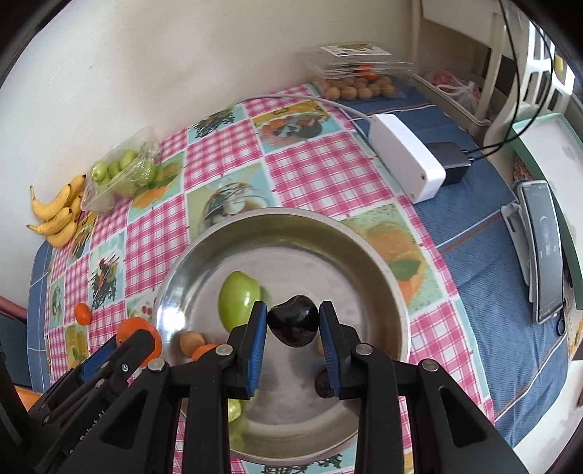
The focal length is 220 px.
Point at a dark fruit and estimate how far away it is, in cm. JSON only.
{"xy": [294, 321], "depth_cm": 11.1}
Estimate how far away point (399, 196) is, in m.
0.226
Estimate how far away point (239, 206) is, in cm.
25.9
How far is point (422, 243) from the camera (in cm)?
20.1
